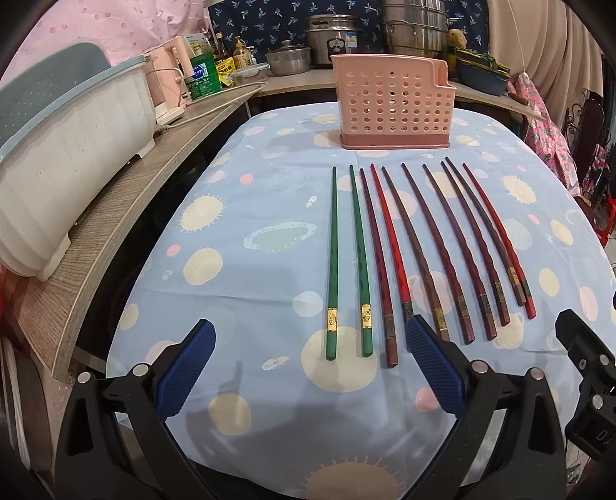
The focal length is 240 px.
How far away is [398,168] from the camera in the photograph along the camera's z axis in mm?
288

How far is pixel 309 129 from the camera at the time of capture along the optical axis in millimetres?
408

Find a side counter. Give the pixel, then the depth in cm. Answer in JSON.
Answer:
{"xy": [116, 215], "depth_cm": 21.5}

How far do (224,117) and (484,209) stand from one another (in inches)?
18.93

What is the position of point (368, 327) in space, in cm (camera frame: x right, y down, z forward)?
(4.4, 5.8, 16.5)

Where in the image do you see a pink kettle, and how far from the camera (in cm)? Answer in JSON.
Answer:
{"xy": [169, 89], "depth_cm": 48.7}

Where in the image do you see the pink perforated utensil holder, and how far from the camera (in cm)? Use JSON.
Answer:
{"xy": [393, 108], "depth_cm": 27.7}

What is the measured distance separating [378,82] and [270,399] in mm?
369

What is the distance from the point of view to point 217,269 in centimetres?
22.4

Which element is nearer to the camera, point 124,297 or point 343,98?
point 343,98

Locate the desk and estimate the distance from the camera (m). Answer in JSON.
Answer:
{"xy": [239, 215], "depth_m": 0.270}

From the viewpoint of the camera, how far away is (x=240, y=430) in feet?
0.41

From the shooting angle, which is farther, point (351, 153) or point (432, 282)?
point (351, 153)

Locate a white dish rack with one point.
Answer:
(73, 154)

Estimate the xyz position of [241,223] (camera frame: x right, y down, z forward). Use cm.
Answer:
(-7.6, -2.9, 26.1)

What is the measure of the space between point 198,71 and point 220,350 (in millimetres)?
814

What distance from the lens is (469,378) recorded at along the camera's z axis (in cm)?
6.0

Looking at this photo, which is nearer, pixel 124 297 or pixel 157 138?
pixel 157 138

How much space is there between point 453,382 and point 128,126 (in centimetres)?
46.0

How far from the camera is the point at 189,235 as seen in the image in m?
0.26

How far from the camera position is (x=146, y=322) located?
0.19m

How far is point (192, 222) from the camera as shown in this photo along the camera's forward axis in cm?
27.7
